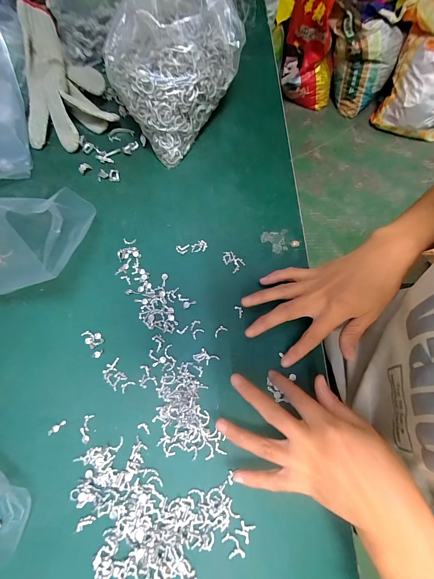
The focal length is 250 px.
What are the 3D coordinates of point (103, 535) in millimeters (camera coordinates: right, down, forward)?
(-105, 226, 220)

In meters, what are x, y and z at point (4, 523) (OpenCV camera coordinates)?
(-0.197, 0.217, 0.222)

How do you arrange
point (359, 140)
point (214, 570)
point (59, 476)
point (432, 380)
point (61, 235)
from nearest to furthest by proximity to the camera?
point (432, 380)
point (214, 570)
point (59, 476)
point (61, 235)
point (359, 140)

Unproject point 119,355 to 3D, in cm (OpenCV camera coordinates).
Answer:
(-10.7, 7.2, 27.1)

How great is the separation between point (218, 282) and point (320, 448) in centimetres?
18.6

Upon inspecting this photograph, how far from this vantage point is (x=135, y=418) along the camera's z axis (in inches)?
9.87

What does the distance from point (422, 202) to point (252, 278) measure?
211mm

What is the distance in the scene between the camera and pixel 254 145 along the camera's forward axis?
14.20 inches

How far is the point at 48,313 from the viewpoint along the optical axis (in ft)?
0.928

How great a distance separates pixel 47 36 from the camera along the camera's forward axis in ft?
1.134

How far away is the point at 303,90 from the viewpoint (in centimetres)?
138.9

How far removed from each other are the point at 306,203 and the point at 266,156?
948mm

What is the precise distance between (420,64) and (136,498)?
1.815 metres

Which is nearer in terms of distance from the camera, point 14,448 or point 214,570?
point 214,570

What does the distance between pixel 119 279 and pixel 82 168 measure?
16.9 cm

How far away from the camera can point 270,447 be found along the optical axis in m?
0.197

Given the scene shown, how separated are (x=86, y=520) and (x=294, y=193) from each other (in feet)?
1.371

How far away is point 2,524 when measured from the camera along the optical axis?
22.2 centimetres

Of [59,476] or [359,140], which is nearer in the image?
[59,476]

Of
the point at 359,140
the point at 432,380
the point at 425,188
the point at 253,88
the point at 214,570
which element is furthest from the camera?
the point at 359,140

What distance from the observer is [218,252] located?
0.306 meters

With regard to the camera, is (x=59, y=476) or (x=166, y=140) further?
(x=166, y=140)

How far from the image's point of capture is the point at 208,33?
31.1 cm
